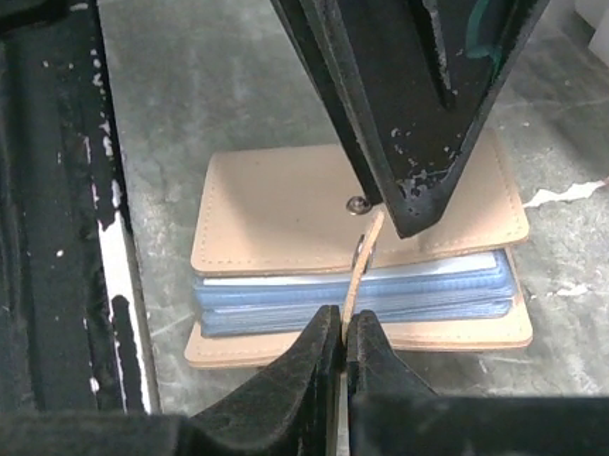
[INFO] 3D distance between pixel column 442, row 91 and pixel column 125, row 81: 159 mm
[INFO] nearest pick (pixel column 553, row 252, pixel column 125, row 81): pixel column 553, row 252
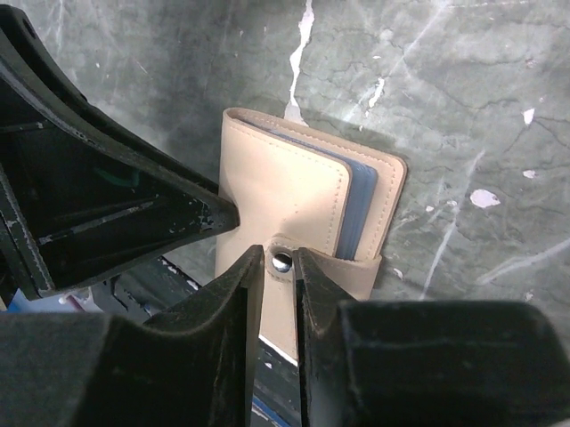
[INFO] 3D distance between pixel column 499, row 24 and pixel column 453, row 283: 89 mm
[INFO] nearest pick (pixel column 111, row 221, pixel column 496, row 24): pixel column 496, row 24
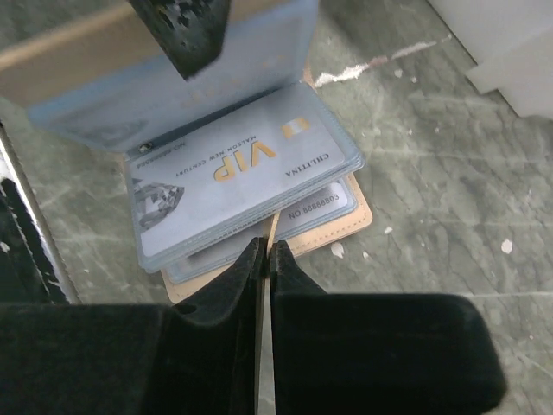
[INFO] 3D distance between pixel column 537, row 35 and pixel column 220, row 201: 136 mm
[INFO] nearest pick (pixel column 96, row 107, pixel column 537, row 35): pixel column 96, row 107
